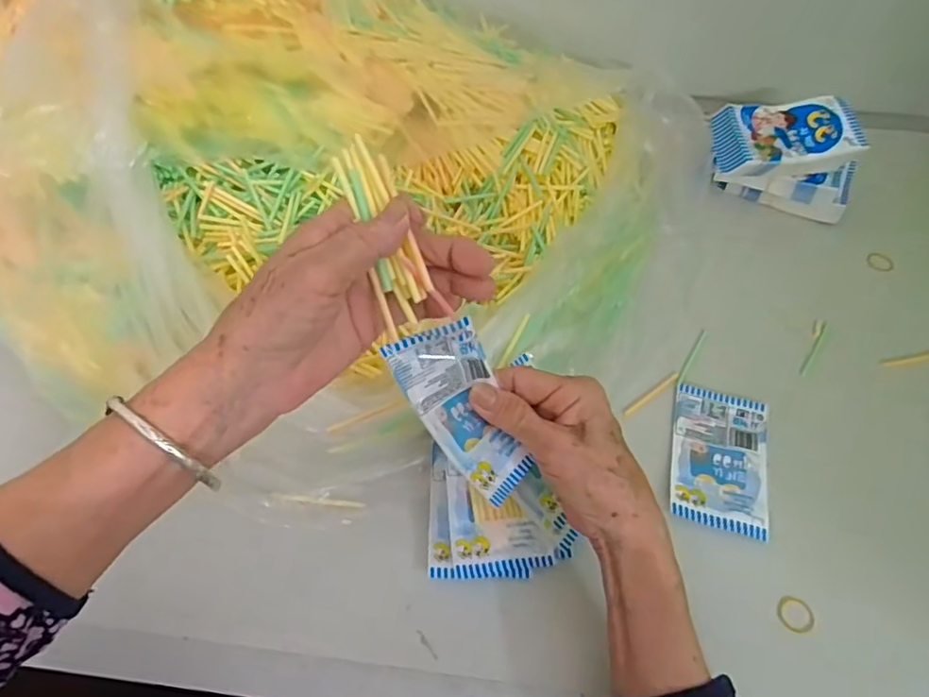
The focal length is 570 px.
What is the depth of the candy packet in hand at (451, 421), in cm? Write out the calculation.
Edge pixels: (422, 330), (500, 505)
Real size: about 10.7 cm
Apparent size = sqrt((500 - 422)^2 + (505 - 330)^2) = 192 px
Distance from the camera = focal length * real size / apparent size = 570 * 10.7 / 192 = 31.8 cm
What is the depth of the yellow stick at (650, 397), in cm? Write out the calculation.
Edge pixels: (623, 415), (678, 375)
Real size: about 5.3 cm
Apparent size = sqrt((678 - 623)^2 + (415 - 375)^2) = 68 px
Distance from the camera = focal length * real size / apparent size = 570 * 5.3 / 68 = 44.4 cm
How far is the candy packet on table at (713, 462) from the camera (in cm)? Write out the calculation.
Edge pixels: (719, 392), (719, 529)
Real size: about 9.9 cm
Apparent size = 529 - 392 = 137 px
Distance from the camera = focal length * real size / apparent size = 570 * 9.9 / 137 = 41.2 cm
